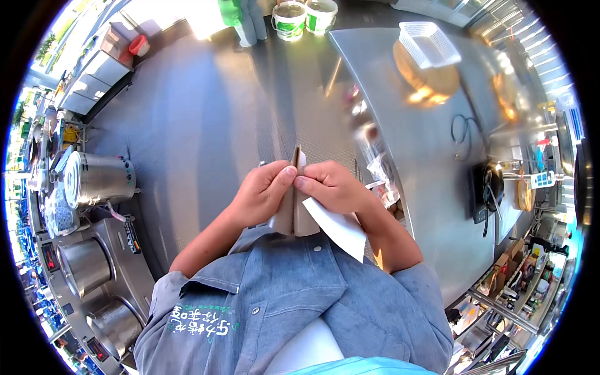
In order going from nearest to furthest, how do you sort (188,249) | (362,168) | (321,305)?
(321,305)
(188,249)
(362,168)

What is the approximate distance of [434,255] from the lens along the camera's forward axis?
2.424 ft

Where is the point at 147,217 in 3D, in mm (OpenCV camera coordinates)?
(-1514, 300, 1488)

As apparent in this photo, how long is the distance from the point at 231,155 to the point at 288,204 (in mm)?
1354

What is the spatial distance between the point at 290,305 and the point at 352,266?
0.144 m

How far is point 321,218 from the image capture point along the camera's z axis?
0.908ft

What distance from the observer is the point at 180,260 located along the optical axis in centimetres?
31.5

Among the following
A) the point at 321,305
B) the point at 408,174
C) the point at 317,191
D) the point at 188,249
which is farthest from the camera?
the point at 408,174

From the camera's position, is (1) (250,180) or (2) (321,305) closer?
(2) (321,305)

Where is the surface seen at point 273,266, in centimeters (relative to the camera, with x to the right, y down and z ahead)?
(-4.1, 13.2, 30.1)

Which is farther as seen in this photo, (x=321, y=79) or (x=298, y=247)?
(x=321, y=79)

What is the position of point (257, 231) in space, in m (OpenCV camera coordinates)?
(-0.092, 0.101, 0.430)

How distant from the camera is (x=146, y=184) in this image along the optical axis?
4.876 feet

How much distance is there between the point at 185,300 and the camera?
8.40 inches

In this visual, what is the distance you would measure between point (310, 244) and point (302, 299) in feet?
0.492

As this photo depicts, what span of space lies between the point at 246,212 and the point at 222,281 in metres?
0.111

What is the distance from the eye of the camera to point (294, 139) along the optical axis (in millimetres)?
1464

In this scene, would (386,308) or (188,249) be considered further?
(188,249)

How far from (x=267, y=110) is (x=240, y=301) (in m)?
1.493

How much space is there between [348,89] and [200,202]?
1560 millimetres

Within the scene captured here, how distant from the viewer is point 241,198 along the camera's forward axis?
11.43 inches

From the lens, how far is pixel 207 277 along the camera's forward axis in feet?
0.772

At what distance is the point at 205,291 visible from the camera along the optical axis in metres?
0.238
